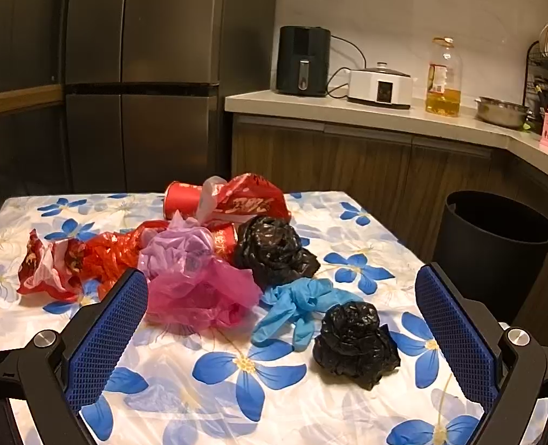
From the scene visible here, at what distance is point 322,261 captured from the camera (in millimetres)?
452

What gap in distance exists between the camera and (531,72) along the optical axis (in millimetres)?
1120

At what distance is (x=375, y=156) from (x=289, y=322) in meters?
0.808

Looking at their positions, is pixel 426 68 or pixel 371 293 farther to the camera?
pixel 426 68

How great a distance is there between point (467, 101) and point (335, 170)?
0.864 meters

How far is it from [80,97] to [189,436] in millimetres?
1276

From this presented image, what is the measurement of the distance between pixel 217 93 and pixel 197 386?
92.6 centimetres

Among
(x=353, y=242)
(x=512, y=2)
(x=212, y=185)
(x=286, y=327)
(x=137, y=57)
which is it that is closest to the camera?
(x=286, y=327)

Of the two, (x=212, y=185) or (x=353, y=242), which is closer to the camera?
(x=212, y=185)

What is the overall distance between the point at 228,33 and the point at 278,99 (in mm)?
286

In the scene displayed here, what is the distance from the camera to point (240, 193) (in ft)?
1.325

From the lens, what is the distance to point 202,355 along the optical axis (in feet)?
0.961

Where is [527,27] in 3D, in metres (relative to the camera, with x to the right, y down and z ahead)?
(1.271, -0.916, 1.047)

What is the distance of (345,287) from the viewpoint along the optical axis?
16.00 inches

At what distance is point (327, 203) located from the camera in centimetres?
69.2

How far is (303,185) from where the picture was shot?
1120 mm

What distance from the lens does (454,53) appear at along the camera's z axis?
1.075 metres

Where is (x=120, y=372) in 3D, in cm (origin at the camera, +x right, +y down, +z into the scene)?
(-13.6, 13.9, 25.0)

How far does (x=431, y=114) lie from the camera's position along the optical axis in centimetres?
109.1

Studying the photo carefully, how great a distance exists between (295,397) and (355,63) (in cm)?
146.0

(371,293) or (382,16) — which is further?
(382,16)

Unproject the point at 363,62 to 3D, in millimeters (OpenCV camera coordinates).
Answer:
(416, -733, 1356)

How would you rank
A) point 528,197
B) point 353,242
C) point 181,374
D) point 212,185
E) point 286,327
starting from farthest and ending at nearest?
1. point 528,197
2. point 353,242
3. point 212,185
4. point 286,327
5. point 181,374
